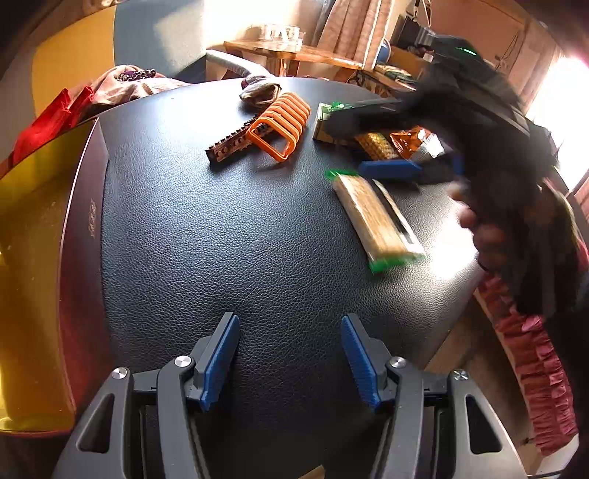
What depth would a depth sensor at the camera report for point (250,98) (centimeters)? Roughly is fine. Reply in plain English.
27 cm from the camera.
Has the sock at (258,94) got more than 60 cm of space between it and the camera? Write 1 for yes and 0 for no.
0
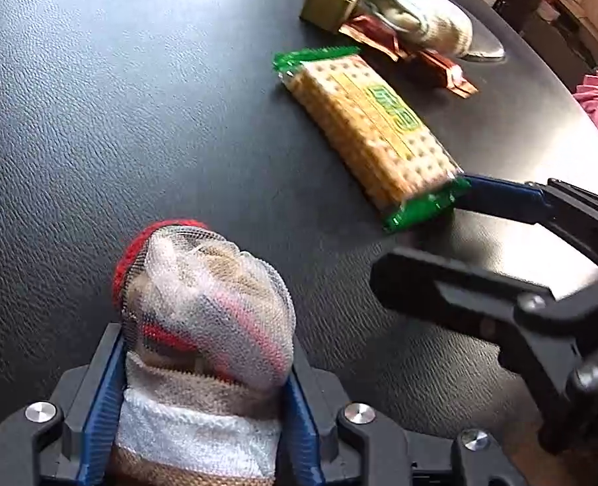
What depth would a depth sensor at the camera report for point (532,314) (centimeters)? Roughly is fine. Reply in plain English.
9 cm from the camera.
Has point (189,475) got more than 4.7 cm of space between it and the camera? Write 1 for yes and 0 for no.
1
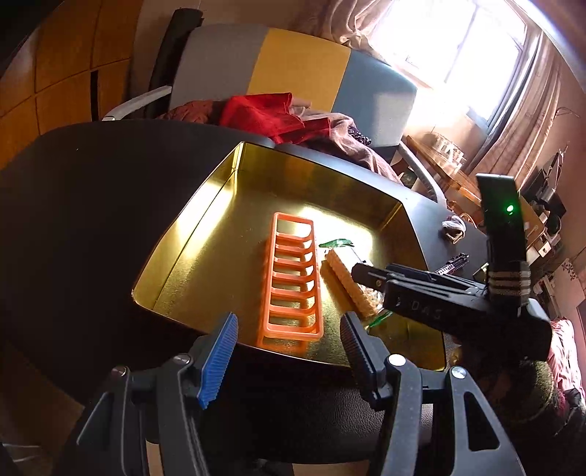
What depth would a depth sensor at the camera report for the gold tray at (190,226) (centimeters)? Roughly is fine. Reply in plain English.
22 cm from the camera.
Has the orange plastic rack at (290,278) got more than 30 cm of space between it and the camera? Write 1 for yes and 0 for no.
0
